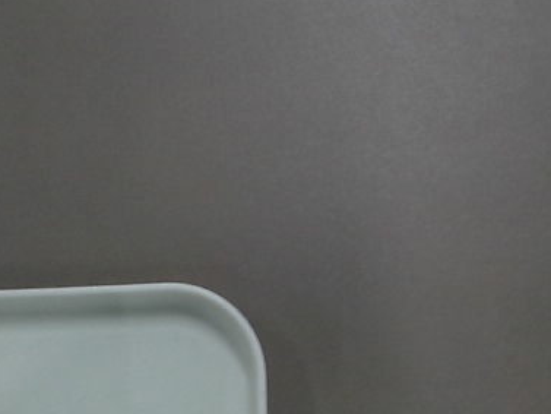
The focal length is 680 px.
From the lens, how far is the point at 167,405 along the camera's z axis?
242mm

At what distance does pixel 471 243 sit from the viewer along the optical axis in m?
0.26

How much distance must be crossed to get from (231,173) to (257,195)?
0.045ft

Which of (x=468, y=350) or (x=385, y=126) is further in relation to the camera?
(x=385, y=126)

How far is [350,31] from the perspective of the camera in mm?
281

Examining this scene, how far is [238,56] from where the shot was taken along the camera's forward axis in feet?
0.91

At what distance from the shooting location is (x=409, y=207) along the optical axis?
0.861 feet

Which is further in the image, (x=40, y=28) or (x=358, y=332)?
(x=40, y=28)

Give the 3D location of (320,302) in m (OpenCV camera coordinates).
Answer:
(0.017, 0.036, 0.253)

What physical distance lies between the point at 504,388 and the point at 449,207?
7.1 cm

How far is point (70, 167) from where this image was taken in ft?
0.88

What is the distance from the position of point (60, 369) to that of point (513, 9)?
229 mm

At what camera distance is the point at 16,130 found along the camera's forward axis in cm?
27.1

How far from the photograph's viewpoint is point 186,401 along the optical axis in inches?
9.54

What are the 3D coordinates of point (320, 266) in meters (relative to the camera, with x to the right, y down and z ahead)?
(0.017, 0.023, 0.257)

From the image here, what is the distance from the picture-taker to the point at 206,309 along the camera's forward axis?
0.24 m

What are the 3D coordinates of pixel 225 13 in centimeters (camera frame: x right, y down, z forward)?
(-2.0, -7.9, 28.3)

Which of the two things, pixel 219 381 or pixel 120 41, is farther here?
pixel 120 41

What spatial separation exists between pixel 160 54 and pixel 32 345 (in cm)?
12.5

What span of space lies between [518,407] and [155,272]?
0.14 metres

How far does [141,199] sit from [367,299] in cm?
9.5
